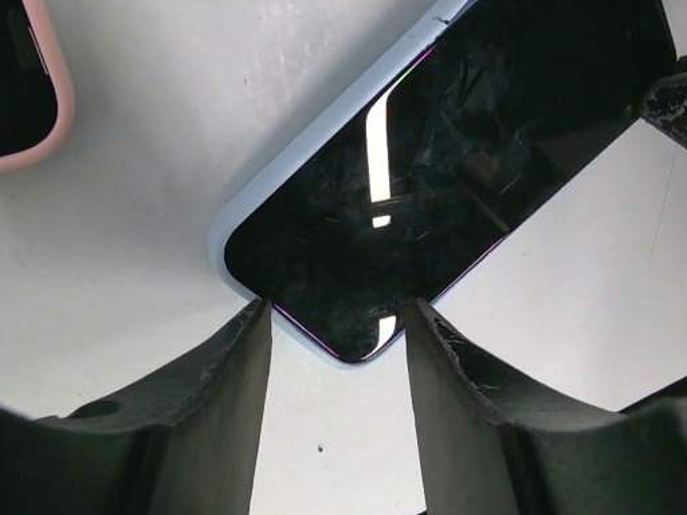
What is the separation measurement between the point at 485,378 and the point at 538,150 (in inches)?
3.96

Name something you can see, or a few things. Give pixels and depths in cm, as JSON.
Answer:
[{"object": "phone", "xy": [447, 180], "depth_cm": 15.8}]

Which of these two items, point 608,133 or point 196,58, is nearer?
point 196,58

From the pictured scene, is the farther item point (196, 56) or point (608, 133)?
point (608, 133)

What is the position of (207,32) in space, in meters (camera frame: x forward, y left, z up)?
(0.127, 0.033, 0.055)

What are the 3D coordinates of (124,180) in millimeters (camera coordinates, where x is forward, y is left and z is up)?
(133, 56, 20)

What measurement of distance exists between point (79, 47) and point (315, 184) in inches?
2.58

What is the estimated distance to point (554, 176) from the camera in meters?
0.171

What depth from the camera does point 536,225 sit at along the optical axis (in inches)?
7.88

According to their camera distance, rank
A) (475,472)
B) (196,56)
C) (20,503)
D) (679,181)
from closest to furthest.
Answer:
(20,503) < (475,472) < (196,56) < (679,181)

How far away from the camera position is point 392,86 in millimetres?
140

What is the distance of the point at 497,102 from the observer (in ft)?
0.499

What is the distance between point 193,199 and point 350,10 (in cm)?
6.6

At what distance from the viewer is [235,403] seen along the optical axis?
0.328 ft

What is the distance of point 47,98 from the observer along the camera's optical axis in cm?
11.0

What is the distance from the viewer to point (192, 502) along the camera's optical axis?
0.240 feet

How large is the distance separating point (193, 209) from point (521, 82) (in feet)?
0.331

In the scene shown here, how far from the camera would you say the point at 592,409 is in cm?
7.3
